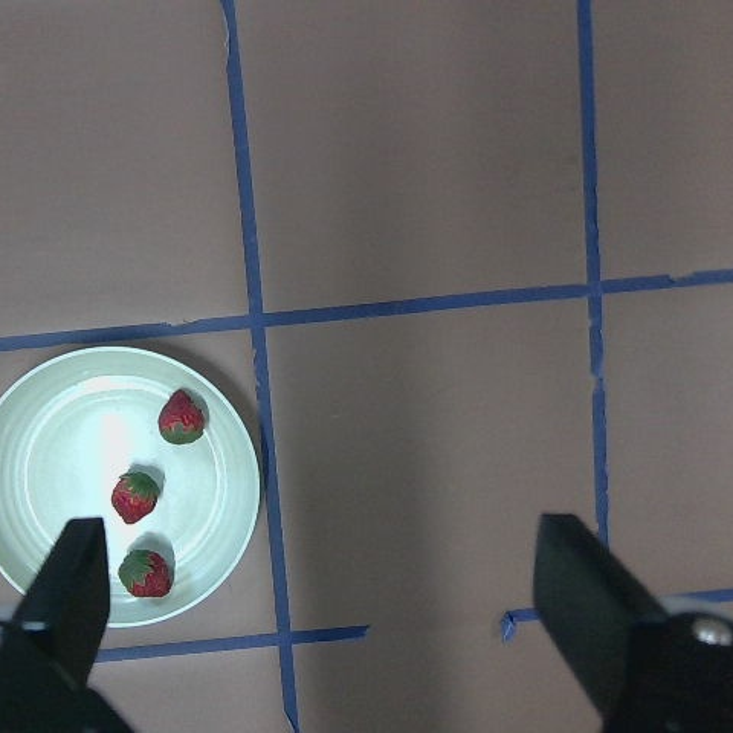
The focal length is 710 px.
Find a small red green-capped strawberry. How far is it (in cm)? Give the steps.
Location: (145, 576)
Endpoints: (118, 573), (171, 573)
Size in the image = 171 − 118 = 53 px
True size ≈ 3.7 cm
Distance = focal length × true size ÷ size in the image = 710 × 3.7 ÷ 53 = 49.6 cm
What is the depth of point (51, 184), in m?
0.490
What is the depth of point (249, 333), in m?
0.503
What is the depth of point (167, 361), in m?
0.482
